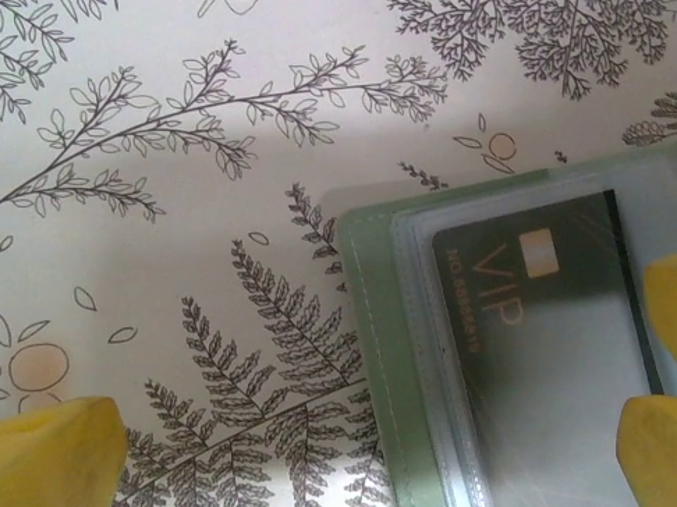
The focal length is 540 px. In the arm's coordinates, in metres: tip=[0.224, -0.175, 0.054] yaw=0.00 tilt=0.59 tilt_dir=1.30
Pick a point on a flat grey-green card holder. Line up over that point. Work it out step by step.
Flat grey-green card holder: pixel (376, 358)
Spot straight below the gripper: (365, 383)
Offset right in the image ≈ 0.002 m
Offset up in the image ≈ 0.005 m
Image right, in the arm's axes = (cos(yaw), sin(yaw)) = (cos(0.00), sin(0.00)) = (1.000, 0.000)
Image up, in the arm's axes = (-sin(yaw), cos(yaw)) = (0.000, 1.000)
Move = offset right × image right + offset up × image up = 0.002 × (1.000, 0.000) + 0.005 × (0.000, 1.000) = (0.002, 0.005) m
Goal = tip + move = (0.224, -0.175) + (0.002, 0.005) = (0.226, -0.170) m
Distance to move = √(0.002² + 0.005²) = 0.005 m
Already lined up (within 0.02 m)? 0.005 < 0.02, so yes
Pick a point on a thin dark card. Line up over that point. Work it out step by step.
Thin dark card: pixel (557, 358)
Spot straight below the gripper: (365, 383)
Offset right in the image ≈ 0.047 m
Offset up in the image ≈ 0.004 m
Image right, in the arm's axes = (cos(yaw), sin(yaw)) = (cos(0.00), sin(0.00)) = (1.000, 0.000)
Image up, in the arm's axes = (-sin(yaw), cos(yaw)) = (0.000, 1.000)
Move = offset right × image right + offset up × image up = 0.047 × (1.000, 0.000) + 0.004 × (0.000, 1.000) = (0.047, 0.004) m
Goal = tip + move = (0.224, -0.175) + (0.047, 0.004) = (0.271, -0.171) m
Distance to move = √(0.047² + 0.004²) = 0.047 m
Already lined up (within 0.02 m)? 0.047 ≥ 0.02, so no
